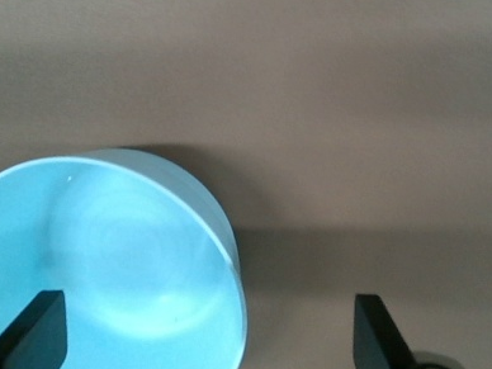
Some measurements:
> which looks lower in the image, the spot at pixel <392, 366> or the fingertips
the spot at pixel <392, 366>
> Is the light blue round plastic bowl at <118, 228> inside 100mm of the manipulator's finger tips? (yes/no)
yes
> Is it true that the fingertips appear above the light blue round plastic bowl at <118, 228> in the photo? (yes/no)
no
